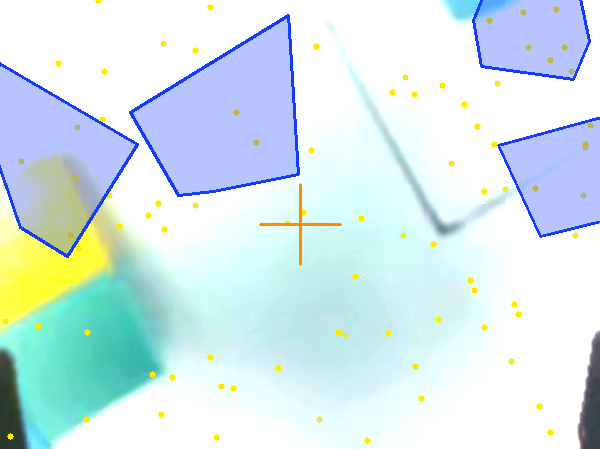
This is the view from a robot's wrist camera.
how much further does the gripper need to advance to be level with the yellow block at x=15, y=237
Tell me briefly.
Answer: Estimated 0.107m.
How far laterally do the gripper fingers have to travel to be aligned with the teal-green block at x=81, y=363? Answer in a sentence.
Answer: I'd say 0.059m left.
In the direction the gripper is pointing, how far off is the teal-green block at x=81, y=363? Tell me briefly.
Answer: About 0.089m along the axis.
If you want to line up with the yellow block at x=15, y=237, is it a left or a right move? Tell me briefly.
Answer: Hmm, left.
